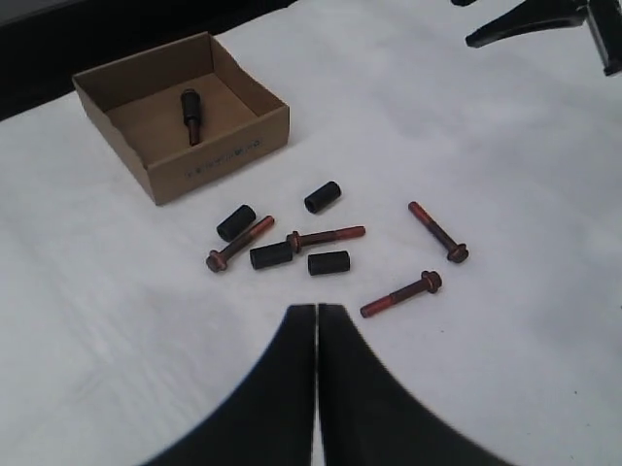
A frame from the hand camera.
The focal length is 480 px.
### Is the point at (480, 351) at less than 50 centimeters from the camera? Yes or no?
Yes.

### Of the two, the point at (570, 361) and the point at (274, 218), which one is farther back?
The point at (274, 218).

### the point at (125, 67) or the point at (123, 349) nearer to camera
The point at (123, 349).

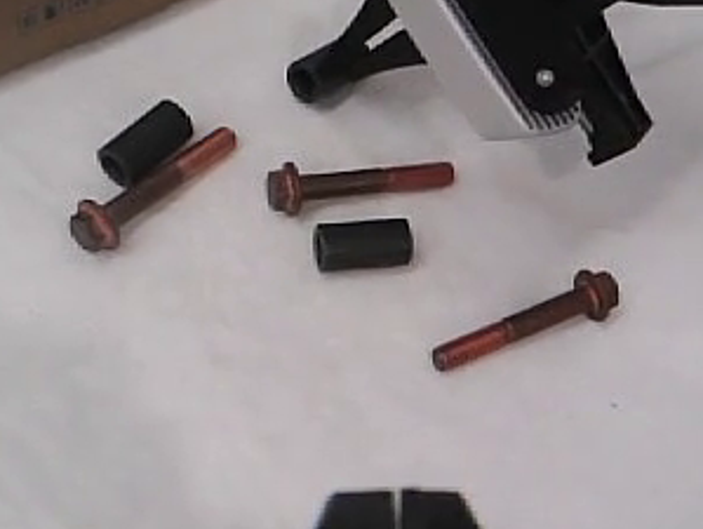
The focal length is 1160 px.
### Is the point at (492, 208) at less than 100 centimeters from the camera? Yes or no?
Yes.

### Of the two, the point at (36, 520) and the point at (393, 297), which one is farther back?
The point at (393, 297).

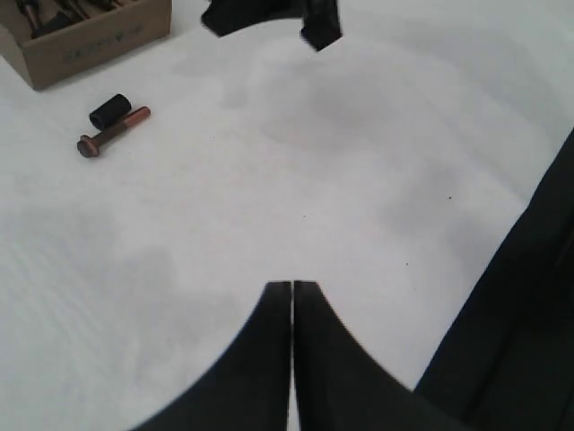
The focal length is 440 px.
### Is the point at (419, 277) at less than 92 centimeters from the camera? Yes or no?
Yes.

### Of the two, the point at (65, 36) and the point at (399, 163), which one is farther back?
The point at (399, 163).

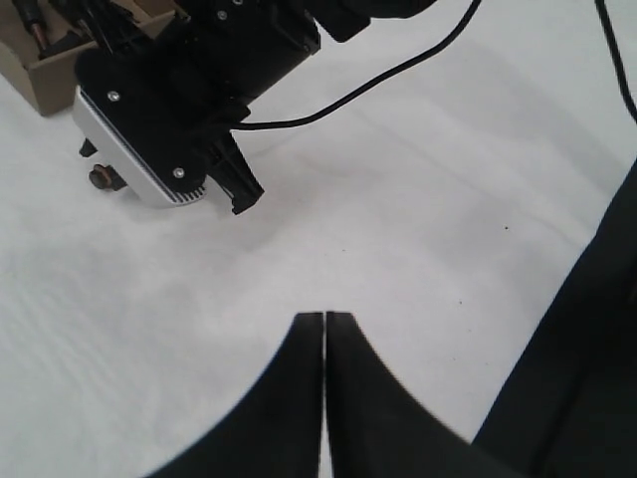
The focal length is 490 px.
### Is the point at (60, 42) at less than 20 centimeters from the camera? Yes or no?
No.

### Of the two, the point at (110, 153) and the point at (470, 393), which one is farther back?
The point at (470, 393).

